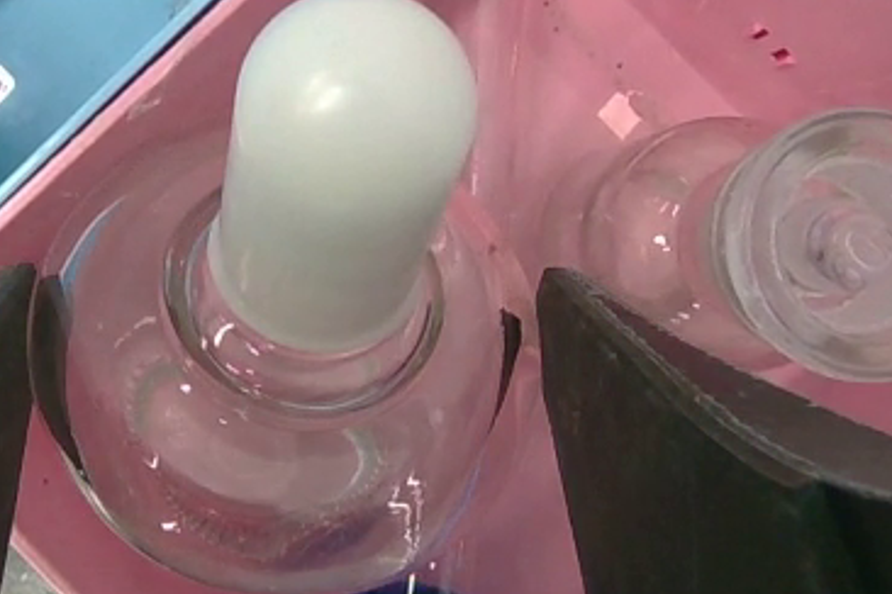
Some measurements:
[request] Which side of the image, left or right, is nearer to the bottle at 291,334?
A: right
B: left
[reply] B: left
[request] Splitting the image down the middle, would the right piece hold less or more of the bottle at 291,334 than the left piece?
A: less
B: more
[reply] A: less
